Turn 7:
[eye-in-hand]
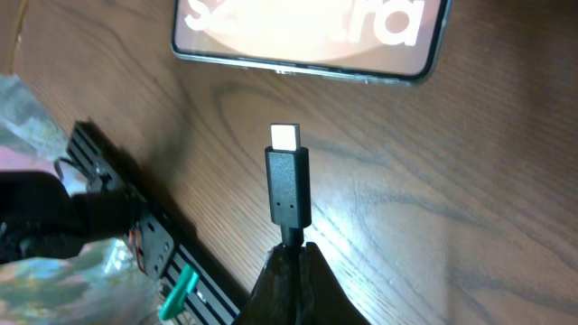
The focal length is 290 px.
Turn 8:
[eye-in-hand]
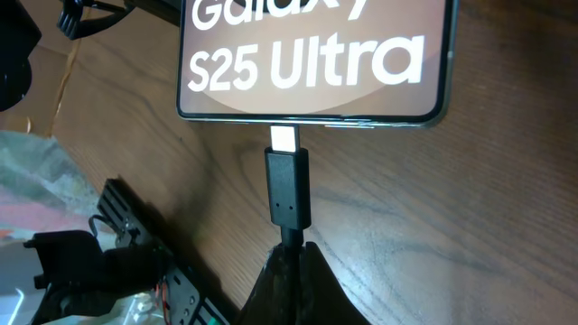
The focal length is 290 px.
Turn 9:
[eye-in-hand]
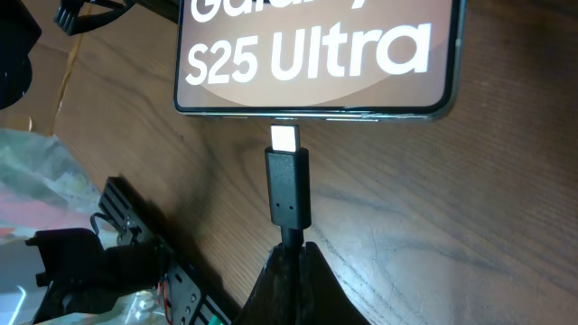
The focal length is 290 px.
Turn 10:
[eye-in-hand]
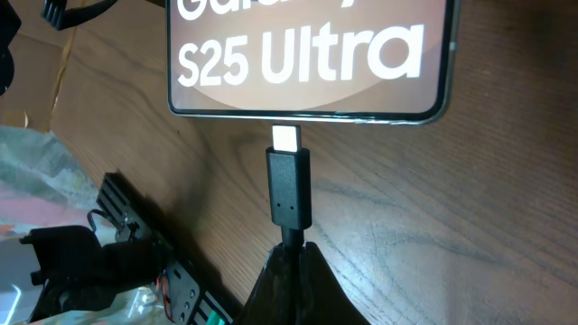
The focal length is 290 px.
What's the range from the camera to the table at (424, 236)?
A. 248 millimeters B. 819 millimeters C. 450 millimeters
A. 248 millimeters
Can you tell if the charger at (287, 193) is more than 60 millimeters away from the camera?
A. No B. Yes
B. Yes
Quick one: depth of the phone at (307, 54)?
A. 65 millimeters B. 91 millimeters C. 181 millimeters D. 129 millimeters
A. 65 millimeters
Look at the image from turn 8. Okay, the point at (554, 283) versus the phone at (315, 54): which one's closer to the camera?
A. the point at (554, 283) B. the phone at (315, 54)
B. the phone at (315, 54)
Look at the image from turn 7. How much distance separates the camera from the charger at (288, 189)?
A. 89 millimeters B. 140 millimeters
A. 89 millimeters
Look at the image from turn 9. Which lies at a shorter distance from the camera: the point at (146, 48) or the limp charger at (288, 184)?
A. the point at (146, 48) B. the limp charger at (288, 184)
B. the limp charger at (288, 184)
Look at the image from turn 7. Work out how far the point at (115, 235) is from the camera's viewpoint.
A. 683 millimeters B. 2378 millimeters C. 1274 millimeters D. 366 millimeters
D. 366 millimeters
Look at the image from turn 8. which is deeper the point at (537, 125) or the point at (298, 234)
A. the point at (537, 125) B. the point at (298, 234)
A. the point at (537, 125)
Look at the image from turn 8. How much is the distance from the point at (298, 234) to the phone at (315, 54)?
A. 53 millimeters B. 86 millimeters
A. 53 millimeters
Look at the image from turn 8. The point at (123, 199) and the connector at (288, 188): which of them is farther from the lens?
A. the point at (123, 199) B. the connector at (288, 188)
A. the point at (123, 199)
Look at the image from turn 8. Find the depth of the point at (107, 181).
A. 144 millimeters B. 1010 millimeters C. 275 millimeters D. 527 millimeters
D. 527 millimeters
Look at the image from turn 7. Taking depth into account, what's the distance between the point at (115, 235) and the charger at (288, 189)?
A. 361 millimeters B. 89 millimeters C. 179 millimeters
A. 361 millimeters
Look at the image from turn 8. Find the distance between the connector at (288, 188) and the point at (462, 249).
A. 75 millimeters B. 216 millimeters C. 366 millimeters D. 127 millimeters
B. 216 millimeters
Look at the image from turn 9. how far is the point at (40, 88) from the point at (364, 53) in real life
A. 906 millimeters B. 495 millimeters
A. 906 millimeters
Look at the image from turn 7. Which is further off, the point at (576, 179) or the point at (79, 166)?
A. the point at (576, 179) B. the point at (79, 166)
B. the point at (79, 166)
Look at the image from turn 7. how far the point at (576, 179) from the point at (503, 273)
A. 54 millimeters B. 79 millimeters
B. 79 millimeters
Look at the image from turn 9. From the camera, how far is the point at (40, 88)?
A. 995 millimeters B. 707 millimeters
B. 707 millimeters
